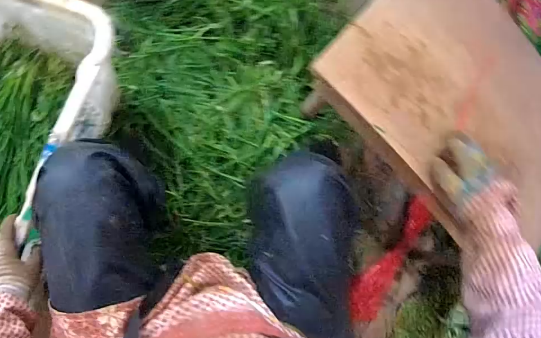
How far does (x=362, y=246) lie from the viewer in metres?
0.896

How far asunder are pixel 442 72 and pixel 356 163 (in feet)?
1.353

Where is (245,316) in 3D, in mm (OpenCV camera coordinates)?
(-22, 167, 362)

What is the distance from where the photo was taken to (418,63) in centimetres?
51.4

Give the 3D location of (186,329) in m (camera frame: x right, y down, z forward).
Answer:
(-0.084, 0.181, 0.347)

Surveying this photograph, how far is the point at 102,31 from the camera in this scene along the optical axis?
458 mm

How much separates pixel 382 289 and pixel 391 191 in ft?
0.871

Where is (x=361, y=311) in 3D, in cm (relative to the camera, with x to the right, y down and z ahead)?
(25.4, 39.3, 86.7)

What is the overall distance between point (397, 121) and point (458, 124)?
0.139 metres

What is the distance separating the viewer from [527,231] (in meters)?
0.577

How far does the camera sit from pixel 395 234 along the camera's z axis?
0.915 m

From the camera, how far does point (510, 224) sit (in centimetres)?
36.6

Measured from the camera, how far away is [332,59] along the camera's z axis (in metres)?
0.472

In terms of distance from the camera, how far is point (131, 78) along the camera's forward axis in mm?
752

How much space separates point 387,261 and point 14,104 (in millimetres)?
1014

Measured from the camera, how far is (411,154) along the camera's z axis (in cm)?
48.8

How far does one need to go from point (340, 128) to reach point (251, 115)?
0.281 m
